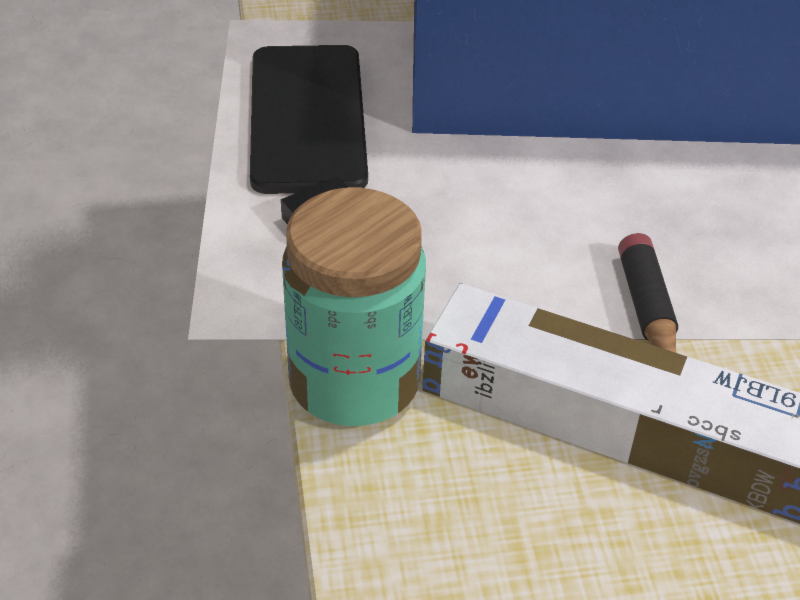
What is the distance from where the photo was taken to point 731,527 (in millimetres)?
567

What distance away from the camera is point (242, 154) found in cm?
74.8

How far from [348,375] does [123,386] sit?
0.91 meters

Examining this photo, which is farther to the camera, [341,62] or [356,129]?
[341,62]

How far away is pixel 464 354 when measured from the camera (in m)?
0.59

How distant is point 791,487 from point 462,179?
0.28 metres

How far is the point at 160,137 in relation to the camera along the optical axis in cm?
174.9

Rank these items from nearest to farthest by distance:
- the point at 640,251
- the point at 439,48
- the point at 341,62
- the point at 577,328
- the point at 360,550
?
the point at 360,550 < the point at 577,328 < the point at 640,251 < the point at 439,48 < the point at 341,62

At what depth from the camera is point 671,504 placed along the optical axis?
1.889 feet

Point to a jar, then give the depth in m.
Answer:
[354, 305], 0.540 m

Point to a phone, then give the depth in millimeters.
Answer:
(306, 118), 761 millimeters

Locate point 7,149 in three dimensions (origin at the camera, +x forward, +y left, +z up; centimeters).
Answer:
(172.3, 54.2, 20.8)

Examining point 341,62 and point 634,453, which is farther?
point 341,62

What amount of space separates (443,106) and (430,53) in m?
0.04

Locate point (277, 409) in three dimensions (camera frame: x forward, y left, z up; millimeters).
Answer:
(1406, 138, -123)

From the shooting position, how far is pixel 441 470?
0.59 metres

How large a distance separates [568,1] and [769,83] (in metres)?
0.14

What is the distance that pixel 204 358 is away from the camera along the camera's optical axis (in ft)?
4.78

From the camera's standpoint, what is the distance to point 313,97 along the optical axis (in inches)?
30.57
